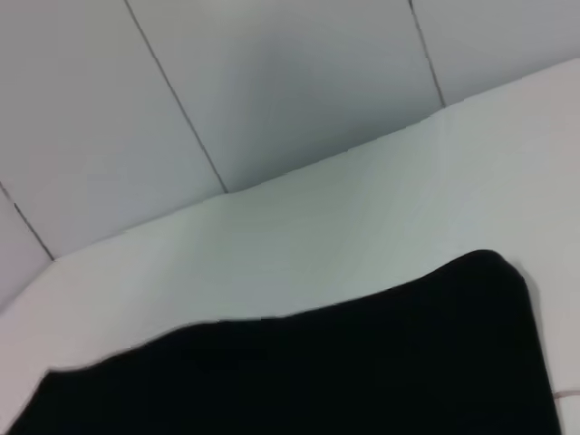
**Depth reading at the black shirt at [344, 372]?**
0.397 m

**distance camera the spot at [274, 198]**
0.822 m

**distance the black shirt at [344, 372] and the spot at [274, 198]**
0.453 m

